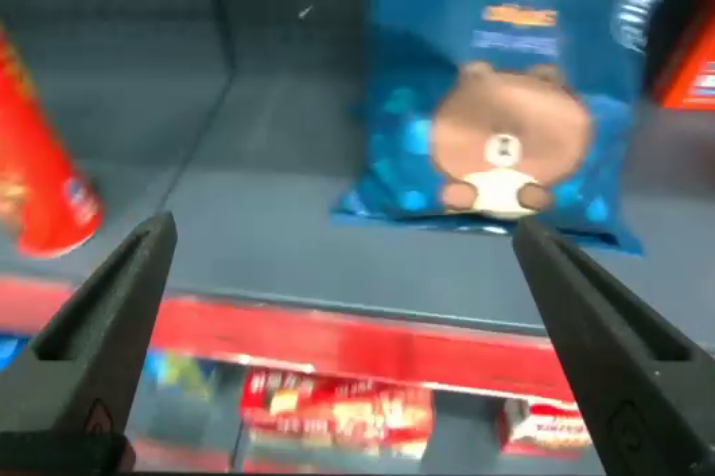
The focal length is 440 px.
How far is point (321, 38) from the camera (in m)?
0.434
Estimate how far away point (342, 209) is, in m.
0.325
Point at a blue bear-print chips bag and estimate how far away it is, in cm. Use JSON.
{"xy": [505, 80], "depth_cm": 24.0}
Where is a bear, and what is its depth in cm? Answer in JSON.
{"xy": [512, 121], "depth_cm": 24.7}
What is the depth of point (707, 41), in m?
0.353
